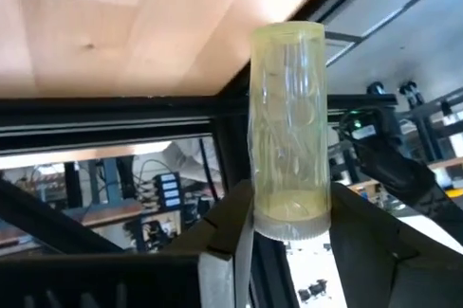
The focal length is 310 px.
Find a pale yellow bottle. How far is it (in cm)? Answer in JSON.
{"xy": [288, 115], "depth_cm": 8.9}
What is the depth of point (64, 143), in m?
0.26
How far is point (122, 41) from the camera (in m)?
0.18
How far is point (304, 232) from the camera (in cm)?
8.9
